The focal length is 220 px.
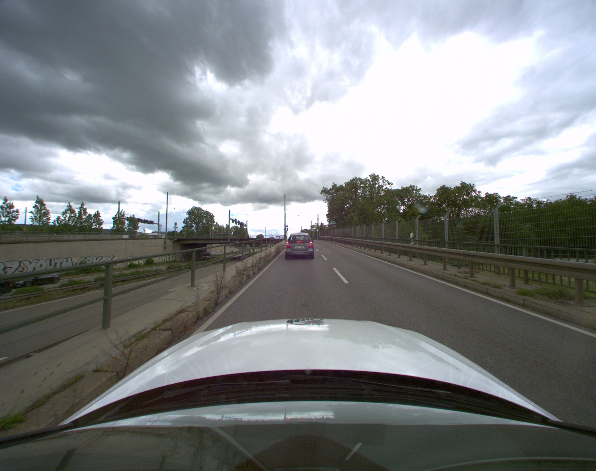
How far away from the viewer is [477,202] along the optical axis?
6023 cm

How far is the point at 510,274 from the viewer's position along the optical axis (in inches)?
248

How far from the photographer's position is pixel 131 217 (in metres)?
61.1

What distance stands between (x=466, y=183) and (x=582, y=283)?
258ft

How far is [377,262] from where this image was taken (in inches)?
471

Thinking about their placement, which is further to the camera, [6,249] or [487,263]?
[6,249]

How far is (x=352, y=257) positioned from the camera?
570 inches

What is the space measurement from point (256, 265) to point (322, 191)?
43126 millimetres

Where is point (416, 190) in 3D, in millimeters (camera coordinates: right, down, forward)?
(33519, -12474, 65241)

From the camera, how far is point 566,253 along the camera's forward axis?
5.19 m

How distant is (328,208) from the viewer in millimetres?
50947

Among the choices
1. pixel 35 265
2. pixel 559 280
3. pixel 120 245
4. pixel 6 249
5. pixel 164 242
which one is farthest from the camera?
pixel 164 242

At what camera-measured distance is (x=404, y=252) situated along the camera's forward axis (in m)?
13.0

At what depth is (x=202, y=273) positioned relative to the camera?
34428 millimetres

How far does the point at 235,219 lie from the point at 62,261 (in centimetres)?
3914

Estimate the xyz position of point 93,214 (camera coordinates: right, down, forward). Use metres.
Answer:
(-46.37, -4.26, 49.62)

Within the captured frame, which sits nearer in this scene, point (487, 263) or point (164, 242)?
point (487, 263)

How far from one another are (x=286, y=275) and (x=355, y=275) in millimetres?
2604

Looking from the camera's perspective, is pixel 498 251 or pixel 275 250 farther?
pixel 275 250

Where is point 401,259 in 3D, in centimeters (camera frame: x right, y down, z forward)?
(510, 131, 1144)

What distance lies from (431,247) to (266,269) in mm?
6866

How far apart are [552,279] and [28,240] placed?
5452cm

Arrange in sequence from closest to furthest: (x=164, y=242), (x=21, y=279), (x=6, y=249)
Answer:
(x=21, y=279) → (x=6, y=249) → (x=164, y=242)
